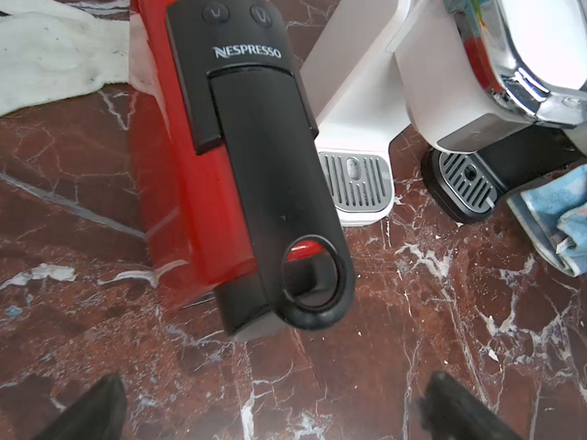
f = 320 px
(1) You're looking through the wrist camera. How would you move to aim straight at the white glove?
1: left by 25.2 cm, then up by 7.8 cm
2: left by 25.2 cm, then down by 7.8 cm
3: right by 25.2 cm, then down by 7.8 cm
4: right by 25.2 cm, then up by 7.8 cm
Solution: 1
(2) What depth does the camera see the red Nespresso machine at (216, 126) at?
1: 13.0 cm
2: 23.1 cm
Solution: 1
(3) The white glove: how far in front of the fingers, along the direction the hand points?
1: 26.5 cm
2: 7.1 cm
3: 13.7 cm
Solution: 1
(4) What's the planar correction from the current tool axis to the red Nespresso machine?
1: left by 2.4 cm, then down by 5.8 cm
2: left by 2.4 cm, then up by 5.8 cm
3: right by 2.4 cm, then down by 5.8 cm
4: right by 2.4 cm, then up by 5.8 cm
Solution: 2
